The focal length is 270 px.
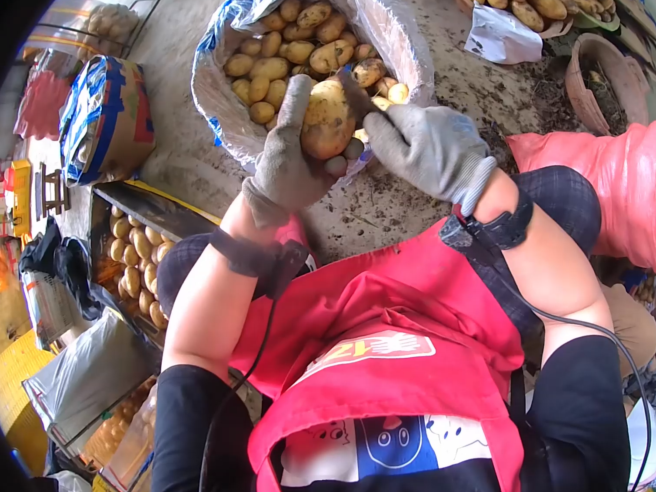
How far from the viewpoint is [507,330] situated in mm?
309

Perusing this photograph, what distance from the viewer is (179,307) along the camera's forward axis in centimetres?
26.8

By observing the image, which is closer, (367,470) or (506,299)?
(367,470)

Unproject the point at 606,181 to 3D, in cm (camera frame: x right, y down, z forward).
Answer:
(52.9, -14.0, 29.2)

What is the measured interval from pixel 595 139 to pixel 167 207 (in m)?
1.156

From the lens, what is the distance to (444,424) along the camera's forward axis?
0.168 m

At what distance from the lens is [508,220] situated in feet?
0.656

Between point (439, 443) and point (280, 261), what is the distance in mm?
238

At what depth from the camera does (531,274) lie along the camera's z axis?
21.5 cm

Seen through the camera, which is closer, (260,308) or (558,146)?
(260,308)

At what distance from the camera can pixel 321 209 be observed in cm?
70.9

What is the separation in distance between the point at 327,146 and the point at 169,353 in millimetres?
284

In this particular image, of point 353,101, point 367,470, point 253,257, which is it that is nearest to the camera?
point 367,470

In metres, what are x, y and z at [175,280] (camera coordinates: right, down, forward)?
(-0.199, 0.042, 0.303)

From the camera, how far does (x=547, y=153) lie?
0.464 m

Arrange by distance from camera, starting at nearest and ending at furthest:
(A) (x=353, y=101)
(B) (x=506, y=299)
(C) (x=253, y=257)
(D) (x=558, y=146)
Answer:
1. (A) (x=353, y=101)
2. (C) (x=253, y=257)
3. (B) (x=506, y=299)
4. (D) (x=558, y=146)

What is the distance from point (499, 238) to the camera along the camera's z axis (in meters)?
0.212

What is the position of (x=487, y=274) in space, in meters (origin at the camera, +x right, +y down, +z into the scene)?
(0.219, 0.039, 0.320)

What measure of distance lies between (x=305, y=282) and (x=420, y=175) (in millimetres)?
270

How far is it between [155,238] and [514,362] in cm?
87.6

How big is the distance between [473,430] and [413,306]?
0.865 feet

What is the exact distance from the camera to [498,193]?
0.656 feet
